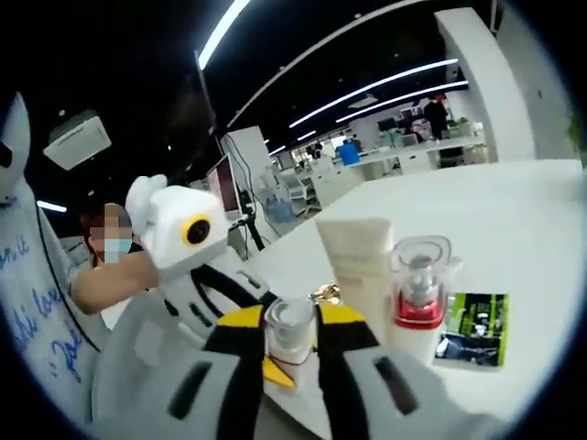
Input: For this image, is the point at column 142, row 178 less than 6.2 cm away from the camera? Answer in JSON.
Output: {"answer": false}
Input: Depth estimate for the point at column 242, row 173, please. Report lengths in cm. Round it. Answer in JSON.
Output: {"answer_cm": 428}
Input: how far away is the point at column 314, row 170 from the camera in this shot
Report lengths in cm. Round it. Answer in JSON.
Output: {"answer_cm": 315}
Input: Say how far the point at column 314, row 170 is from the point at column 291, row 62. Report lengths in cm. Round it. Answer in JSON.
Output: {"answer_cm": 191}
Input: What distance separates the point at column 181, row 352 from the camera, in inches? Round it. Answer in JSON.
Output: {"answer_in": 10}
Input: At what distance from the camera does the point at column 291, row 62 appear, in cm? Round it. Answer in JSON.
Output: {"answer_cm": 231}
